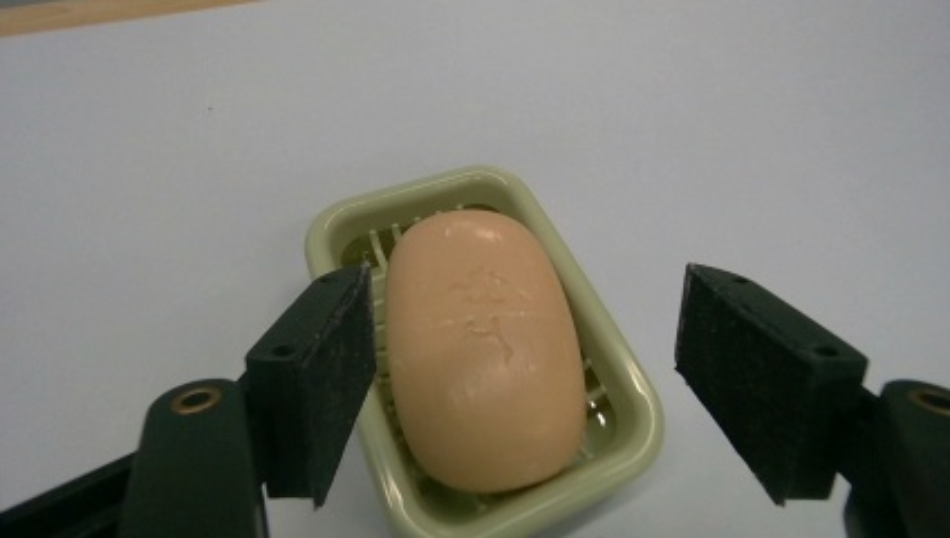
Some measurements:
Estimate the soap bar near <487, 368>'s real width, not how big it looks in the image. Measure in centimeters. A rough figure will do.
5 cm.

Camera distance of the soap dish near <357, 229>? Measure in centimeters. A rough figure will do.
18 cm.

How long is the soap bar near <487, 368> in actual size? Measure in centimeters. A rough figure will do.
8 cm.

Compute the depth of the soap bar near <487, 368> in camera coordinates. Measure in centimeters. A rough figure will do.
13 cm.

